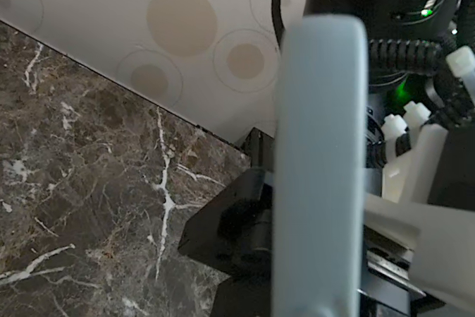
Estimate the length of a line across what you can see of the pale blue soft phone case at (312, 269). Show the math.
True size ≈ 1.1 cm
Edges: (272, 268), (360, 272)
Size in the image = √((360 − 272)² + (272 − 268)²) = 88 px
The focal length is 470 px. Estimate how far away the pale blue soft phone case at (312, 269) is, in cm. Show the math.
Distance from the camera = focal length × true size ÷ size in the image = 470 × 1.1 ÷ 88 = 5.9 cm
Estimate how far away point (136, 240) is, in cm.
49.6
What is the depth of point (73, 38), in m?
0.713
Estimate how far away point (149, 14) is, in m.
0.703
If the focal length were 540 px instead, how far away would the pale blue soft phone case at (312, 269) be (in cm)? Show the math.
Distance from the camera = focal length × true size ÷ size in the image = 540 × 1.1 ÷ 88 = 6.8 cm
